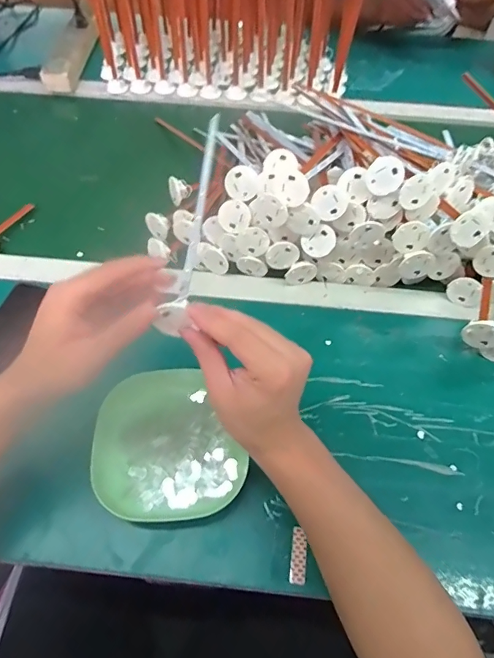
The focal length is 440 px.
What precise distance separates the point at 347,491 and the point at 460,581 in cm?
13.2

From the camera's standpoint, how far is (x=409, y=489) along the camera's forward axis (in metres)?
0.418

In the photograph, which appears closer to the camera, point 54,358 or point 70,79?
point 54,358

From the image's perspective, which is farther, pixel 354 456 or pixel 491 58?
pixel 491 58

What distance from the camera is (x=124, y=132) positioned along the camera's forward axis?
71.5 centimetres

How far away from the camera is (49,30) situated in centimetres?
94.3

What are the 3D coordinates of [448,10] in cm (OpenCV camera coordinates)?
(36.6, -58.0, 80.0)

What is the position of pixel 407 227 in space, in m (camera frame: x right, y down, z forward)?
(0.173, -0.110, 0.476)

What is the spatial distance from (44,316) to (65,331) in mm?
20

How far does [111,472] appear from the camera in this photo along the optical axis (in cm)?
40.6

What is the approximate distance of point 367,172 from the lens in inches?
17.91

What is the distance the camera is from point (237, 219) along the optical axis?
522 mm

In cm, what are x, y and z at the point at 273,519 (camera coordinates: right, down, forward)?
(2.4, 17.3, 39.9)

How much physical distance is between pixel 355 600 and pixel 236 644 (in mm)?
351

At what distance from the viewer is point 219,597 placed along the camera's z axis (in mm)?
630

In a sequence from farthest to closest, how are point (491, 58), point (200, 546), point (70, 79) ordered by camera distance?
1. point (491, 58)
2. point (70, 79)
3. point (200, 546)

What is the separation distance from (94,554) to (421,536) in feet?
0.947

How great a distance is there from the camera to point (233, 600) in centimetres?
62.0

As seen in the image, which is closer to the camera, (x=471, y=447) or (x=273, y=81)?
(x=471, y=447)

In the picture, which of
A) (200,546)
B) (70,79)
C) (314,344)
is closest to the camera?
(200,546)

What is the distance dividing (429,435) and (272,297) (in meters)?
0.232

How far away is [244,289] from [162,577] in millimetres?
318

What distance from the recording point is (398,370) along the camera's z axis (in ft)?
1.596
